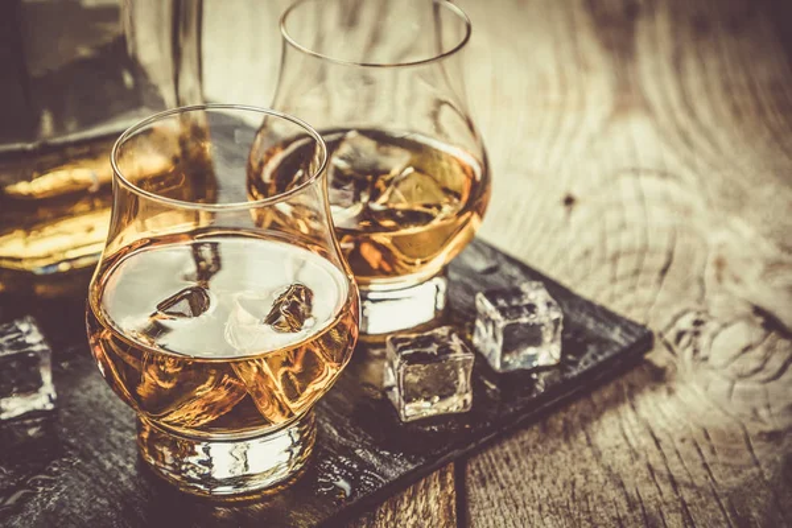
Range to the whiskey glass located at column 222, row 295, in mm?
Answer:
518 mm
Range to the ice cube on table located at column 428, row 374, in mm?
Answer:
550 mm
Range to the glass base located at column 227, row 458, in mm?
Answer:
510 mm
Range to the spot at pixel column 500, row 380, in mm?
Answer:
579 mm
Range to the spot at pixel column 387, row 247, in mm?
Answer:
572 mm
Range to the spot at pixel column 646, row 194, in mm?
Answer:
724 mm
